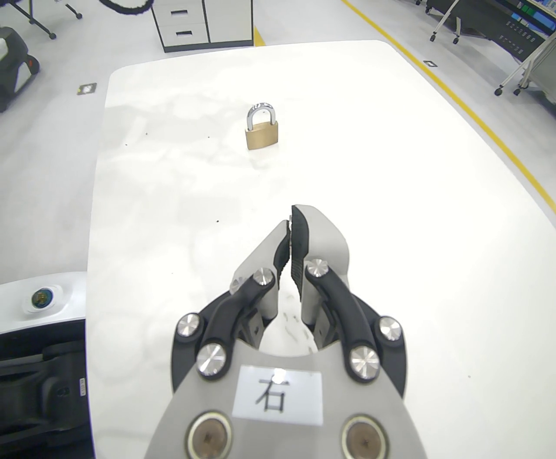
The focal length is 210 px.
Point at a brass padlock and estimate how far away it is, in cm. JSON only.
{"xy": [263, 134], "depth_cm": 27.6}
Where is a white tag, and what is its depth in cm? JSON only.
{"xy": [81, 381], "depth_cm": 46.2}
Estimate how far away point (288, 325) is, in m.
0.19
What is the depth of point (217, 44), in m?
1.65
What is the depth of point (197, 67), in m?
0.38
